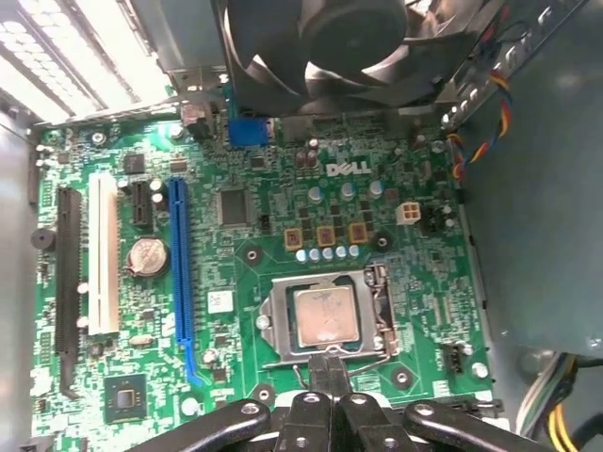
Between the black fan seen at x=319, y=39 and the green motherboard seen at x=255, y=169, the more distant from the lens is the green motherboard.
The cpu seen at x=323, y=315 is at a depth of 7.8 in.
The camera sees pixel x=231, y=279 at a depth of 8.1 in.
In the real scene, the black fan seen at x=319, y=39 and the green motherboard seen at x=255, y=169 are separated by 4.1 in, point to point.
